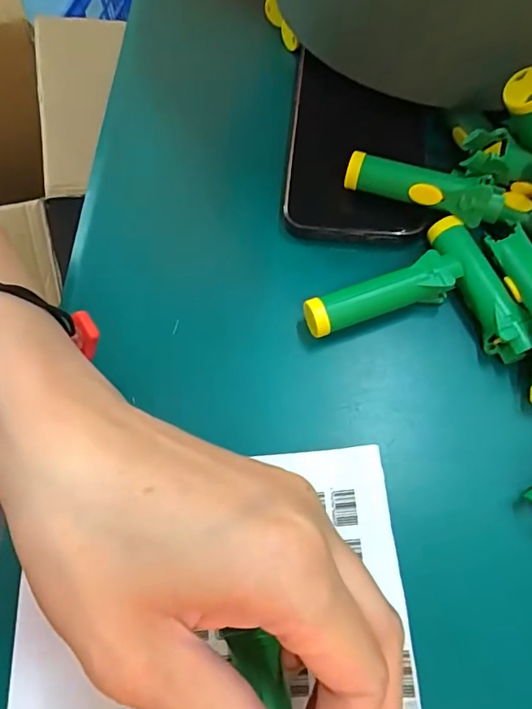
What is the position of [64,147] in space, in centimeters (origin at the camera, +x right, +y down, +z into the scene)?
(-31.7, -32.6, 77.2)

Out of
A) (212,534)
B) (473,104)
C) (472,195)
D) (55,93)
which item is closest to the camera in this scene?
(212,534)

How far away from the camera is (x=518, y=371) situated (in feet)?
0.799

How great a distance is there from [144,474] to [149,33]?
342mm

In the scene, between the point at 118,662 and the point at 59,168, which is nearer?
the point at 118,662

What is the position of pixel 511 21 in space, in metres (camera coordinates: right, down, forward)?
(0.117, -0.159, 0.235)

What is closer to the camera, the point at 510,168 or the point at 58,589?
the point at 58,589

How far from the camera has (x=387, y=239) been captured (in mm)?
269

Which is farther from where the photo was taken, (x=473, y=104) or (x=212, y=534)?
(x=473, y=104)

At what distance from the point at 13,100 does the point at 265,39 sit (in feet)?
1.792

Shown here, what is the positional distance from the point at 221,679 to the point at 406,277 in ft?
0.627

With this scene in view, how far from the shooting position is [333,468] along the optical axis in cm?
21.5

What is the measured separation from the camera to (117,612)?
0.117 meters

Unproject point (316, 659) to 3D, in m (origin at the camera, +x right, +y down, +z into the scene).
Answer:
(0.012, 0.075, 0.120)

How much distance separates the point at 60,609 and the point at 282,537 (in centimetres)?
5.8

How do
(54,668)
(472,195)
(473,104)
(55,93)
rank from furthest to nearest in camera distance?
(55,93) → (473,104) → (472,195) → (54,668)

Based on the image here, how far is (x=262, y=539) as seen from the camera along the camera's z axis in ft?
0.387

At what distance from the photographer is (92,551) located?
11.7 cm

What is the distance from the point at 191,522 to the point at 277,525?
2.1 cm

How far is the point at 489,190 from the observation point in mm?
246

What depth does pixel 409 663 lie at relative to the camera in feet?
0.593

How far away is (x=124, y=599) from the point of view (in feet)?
0.380

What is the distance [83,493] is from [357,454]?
127 millimetres
